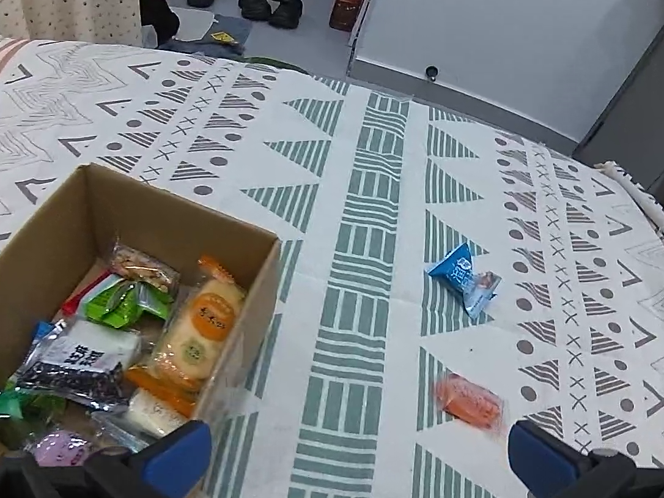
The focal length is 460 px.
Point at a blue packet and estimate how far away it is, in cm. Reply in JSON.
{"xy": [477, 290], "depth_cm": 39.6}
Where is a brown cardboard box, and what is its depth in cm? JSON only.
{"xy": [99, 207], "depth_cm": 27.3}
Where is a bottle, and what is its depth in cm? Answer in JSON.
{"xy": [348, 2], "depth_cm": 149.1}
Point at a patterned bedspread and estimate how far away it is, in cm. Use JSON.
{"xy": [599, 339], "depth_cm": 42.4}
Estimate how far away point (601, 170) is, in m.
0.68
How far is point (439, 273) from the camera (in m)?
0.41
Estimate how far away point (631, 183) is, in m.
0.62
